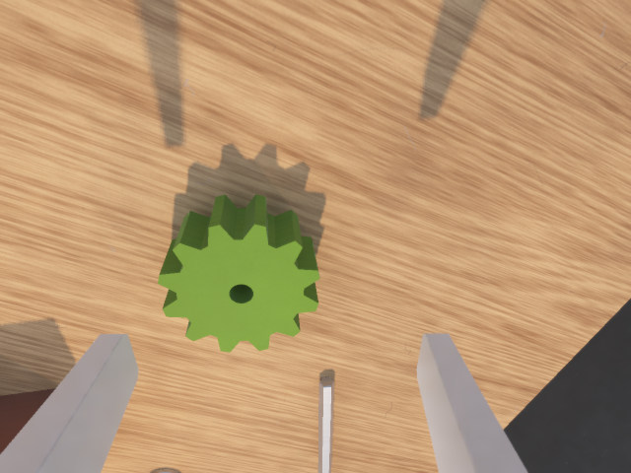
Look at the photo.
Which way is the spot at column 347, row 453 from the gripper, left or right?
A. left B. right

B

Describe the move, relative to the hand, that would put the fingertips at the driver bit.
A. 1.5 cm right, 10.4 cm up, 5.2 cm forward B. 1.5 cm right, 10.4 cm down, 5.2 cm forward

B

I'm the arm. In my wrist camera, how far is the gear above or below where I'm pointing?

0.4 cm up

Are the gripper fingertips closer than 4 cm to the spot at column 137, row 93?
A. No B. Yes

A

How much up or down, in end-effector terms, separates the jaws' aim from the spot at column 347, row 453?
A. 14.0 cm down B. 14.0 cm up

A

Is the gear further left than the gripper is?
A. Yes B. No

A

